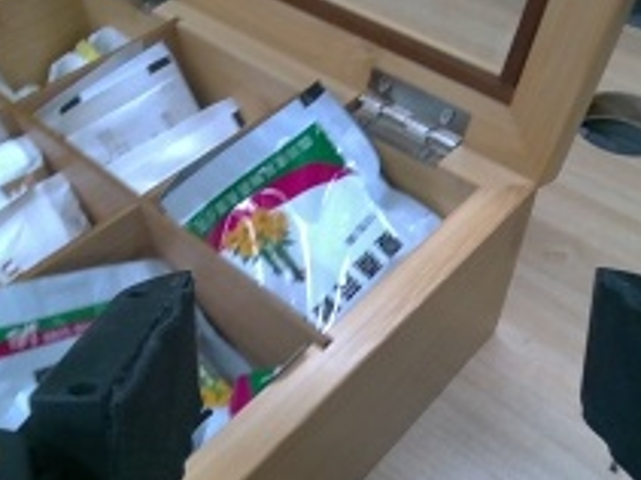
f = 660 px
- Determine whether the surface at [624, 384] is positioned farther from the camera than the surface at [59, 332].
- no
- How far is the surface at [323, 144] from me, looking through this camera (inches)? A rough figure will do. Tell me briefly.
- It's roughly 8 inches from the lens.
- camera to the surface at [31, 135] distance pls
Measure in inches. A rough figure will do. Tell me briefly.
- Maybe 9 inches.
